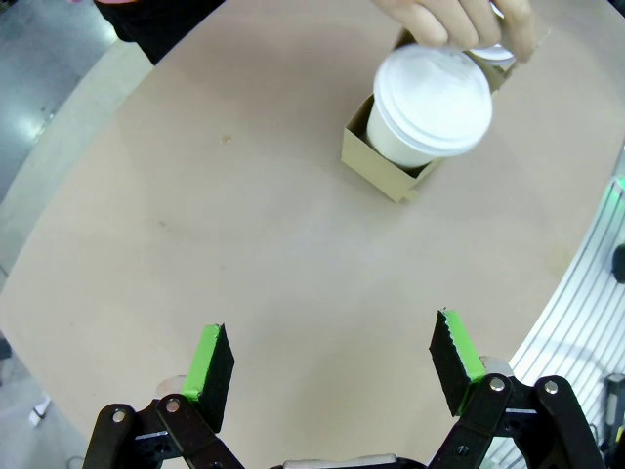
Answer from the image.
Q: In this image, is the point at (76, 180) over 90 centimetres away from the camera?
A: no
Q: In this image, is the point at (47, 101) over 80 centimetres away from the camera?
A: yes
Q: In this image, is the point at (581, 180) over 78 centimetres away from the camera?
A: no
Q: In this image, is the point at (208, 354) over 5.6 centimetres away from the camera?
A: yes
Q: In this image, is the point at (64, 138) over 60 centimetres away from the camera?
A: yes
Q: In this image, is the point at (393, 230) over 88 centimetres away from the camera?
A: no
